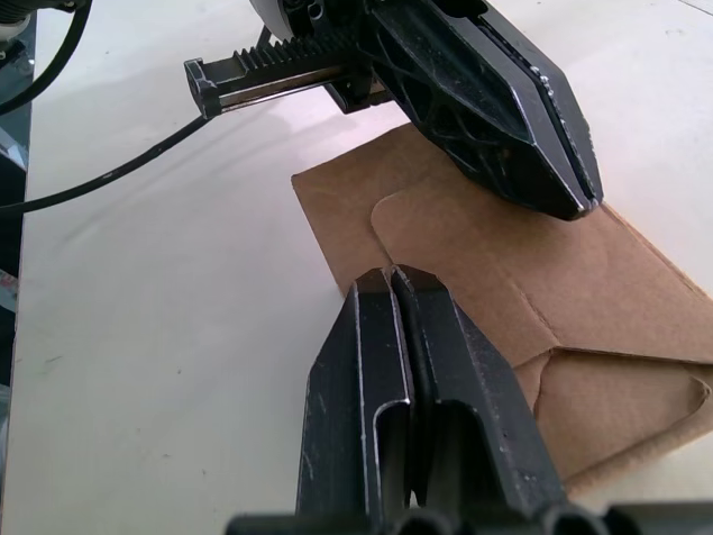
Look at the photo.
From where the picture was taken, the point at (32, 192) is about 0.257 m away.
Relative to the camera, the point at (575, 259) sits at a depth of 0.098 m.
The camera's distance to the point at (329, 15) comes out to 0.117 m.
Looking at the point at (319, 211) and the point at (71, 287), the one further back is the point at (71, 287).
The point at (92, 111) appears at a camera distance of 0.294 m.
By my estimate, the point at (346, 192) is 0.127 m from the camera.
